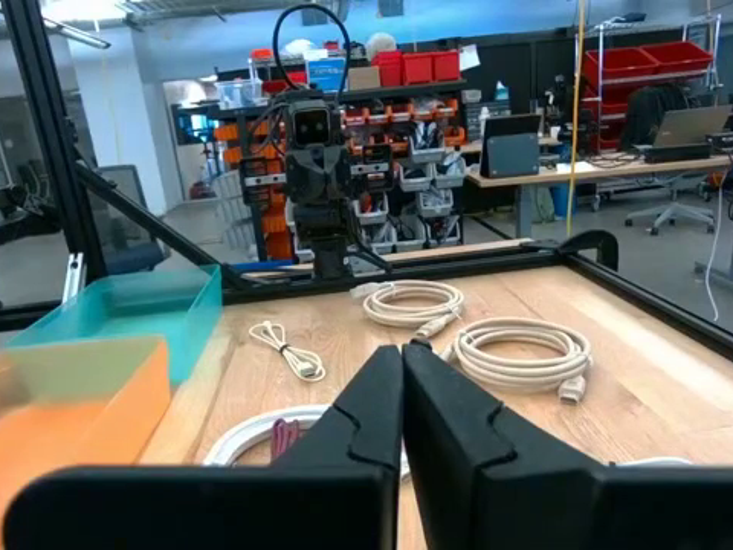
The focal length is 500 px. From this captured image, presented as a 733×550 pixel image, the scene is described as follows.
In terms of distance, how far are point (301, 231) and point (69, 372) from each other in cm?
36.4

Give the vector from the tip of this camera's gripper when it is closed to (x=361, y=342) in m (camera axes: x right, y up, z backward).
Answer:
(-0.013, -0.061, -0.473)

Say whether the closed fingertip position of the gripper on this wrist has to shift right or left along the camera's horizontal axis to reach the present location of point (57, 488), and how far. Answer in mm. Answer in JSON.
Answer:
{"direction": "left", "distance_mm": 29}

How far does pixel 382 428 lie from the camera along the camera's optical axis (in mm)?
67

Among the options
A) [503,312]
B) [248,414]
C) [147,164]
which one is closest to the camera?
[248,414]

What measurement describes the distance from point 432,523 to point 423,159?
2.247m

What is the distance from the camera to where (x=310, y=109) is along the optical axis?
1.933 feet

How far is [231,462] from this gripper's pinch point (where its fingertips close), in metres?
0.320

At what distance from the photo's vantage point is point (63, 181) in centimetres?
69.2

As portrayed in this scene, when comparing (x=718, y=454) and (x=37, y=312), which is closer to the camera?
(x=718, y=454)

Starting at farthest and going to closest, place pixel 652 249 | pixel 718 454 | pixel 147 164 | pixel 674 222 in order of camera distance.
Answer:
pixel 147 164
pixel 674 222
pixel 652 249
pixel 718 454

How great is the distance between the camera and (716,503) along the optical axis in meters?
0.035

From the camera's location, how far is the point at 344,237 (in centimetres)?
75.4

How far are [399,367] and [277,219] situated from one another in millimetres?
2942

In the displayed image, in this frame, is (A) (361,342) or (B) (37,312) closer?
(A) (361,342)

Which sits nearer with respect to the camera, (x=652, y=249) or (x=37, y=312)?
(x=37, y=312)

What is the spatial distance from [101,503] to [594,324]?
606 millimetres

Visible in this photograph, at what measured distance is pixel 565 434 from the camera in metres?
0.387

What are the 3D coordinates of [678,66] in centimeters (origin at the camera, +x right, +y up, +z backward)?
(272.5, 182.1, -437.5)

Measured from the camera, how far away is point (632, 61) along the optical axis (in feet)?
14.548

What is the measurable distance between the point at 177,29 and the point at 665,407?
5178mm

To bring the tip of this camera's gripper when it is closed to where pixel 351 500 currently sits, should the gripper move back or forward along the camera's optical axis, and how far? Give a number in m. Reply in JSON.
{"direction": "back", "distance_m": 0.075}

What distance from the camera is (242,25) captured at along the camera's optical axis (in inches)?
181.93

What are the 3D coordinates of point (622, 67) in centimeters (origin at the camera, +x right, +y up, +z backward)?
(227.3, 184.1, -444.6)

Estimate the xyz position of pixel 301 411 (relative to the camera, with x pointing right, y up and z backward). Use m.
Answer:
(-0.056, -0.118, -0.424)

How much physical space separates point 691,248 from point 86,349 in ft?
12.965

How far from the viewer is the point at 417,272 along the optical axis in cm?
77.5
